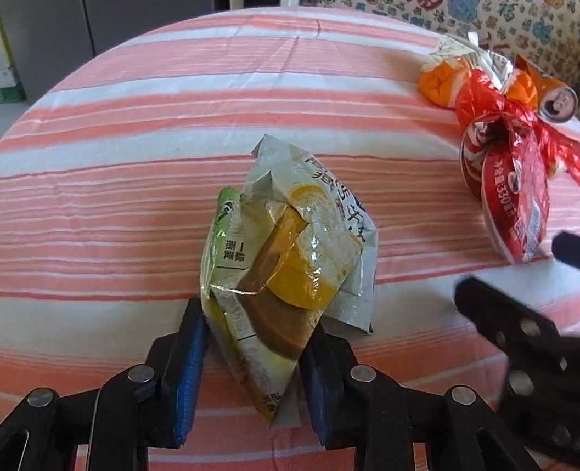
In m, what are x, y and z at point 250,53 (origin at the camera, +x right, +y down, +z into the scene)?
(-0.034, -0.175, 0.289)

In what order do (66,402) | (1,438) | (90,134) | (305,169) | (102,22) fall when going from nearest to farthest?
(1,438) < (66,402) < (305,169) < (90,134) < (102,22)

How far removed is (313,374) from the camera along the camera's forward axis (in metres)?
0.086

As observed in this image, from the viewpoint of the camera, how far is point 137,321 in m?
0.123

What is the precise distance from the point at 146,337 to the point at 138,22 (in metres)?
1.064

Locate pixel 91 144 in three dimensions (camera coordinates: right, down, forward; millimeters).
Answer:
(-125, -57, 181)

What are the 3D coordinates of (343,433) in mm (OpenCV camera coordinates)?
(14, 46, 68)

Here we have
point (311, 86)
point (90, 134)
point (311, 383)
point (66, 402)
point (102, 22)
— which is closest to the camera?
point (66, 402)

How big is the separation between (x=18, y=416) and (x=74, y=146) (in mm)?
180

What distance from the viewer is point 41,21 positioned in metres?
0.756

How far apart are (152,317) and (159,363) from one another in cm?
4.9

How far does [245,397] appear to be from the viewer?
0.107 metres

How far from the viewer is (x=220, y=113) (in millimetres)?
221

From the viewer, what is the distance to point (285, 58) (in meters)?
0.288

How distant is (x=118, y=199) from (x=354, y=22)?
40.0 centimetres

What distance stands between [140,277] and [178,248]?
0.073 feet

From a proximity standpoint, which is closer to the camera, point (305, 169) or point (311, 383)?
point (311, 383)

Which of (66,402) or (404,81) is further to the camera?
(404,81)

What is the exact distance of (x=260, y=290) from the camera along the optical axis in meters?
0.096

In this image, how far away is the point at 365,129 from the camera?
0.748ft

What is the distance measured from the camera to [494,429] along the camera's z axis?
5.8 centimetres

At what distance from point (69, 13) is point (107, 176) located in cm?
109.5

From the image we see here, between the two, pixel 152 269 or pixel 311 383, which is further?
pixel 152 269
